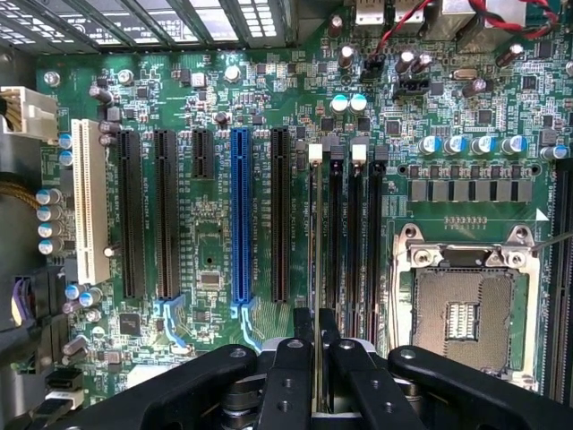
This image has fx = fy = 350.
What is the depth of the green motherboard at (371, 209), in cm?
18.6
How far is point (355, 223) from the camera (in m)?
0.18
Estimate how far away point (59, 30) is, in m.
0.16
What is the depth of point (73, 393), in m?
0.20
